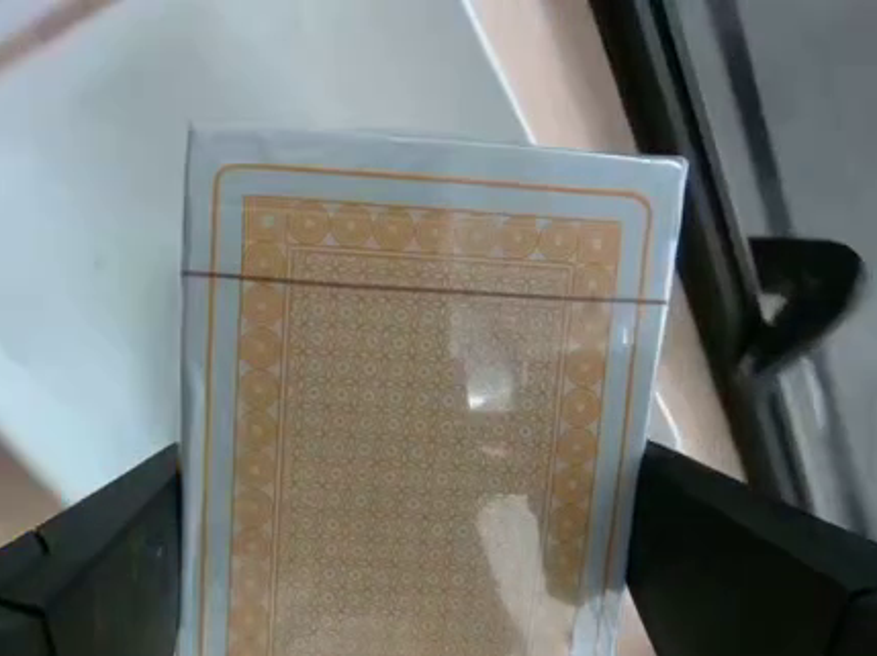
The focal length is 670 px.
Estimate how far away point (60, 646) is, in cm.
6.1
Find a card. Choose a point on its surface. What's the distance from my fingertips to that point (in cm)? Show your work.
Where the fingertips would meet: at (416, 478), depth ≈ 10.9 cm
Card: at (426, 276), depth ≈ 8.9 cm
Forward = object depth − fingertip depth = 8.9 − 10.9 = -2.0 cm
Right of the fingertips ≈ -0.1 cm
Down from the fingertips ≈ -3.0 cm
Straight-line distance = √(forward² + right² + down²) = √((-2.0)² + (-0.1)² + (-3.0)²) = 3.6 cm
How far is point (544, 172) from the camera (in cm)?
8.8
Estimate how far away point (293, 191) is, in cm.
8.6
